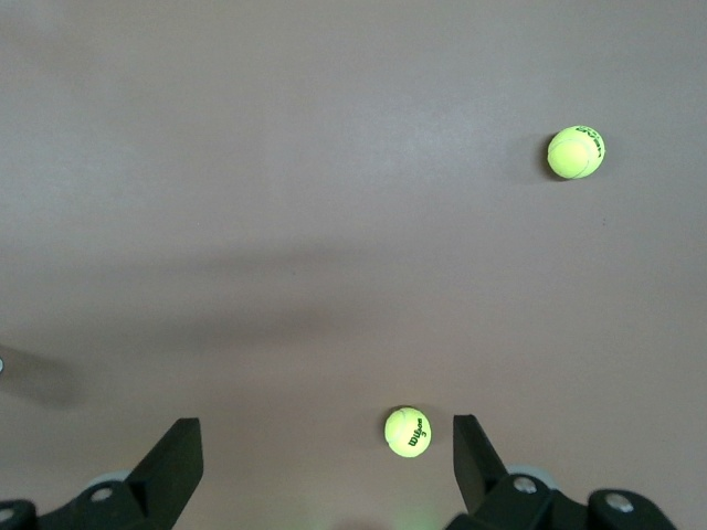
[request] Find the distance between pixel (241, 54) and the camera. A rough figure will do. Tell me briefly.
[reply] Around 0.57 m.
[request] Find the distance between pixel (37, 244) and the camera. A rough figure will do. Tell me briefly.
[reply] Around 0.63 m.
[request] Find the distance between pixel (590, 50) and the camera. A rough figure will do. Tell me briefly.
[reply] Around 0.56 m.
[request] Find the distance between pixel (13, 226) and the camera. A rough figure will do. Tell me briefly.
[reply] Around 0.62 m.
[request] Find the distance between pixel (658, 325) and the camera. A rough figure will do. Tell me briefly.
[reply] Around 0.63 m.
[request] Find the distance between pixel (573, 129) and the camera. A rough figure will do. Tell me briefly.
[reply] Around 0.54 m.
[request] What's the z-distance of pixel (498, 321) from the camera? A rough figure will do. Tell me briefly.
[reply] Around 0.63 m.
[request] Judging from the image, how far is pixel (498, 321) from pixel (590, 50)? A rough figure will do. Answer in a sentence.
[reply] My estimate is 0.39 m.
